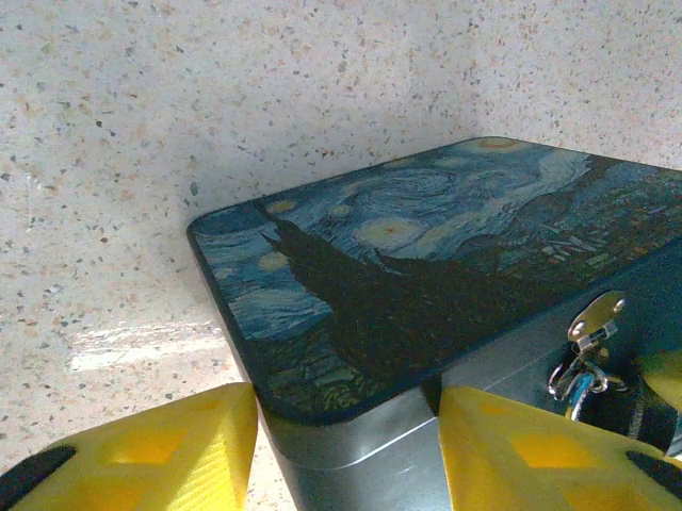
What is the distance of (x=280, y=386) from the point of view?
85 millimetres

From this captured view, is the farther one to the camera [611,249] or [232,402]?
[611,249]

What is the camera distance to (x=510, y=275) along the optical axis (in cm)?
11.0

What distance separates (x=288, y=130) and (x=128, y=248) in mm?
85

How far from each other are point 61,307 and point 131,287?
0.089 feet

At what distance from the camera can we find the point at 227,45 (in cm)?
16.3

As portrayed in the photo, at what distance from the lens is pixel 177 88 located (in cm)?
16.0

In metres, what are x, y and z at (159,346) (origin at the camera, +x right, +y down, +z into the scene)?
(-0.085, 0.043, 0.194)

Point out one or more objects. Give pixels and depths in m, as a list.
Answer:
- box [426, 257]: 0.123 m

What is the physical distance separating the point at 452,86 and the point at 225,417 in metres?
0.201

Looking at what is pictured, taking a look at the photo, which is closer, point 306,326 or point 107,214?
point 306,326

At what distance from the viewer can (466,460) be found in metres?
0.074

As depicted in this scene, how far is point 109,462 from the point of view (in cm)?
6.1

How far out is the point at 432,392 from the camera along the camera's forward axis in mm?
86

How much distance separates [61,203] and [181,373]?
9.5cm

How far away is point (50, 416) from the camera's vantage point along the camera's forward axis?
0.183 metres

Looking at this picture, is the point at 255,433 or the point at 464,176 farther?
the point at 464,176

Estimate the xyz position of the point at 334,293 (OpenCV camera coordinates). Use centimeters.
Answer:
(-0.2, 1.0, 11.2)
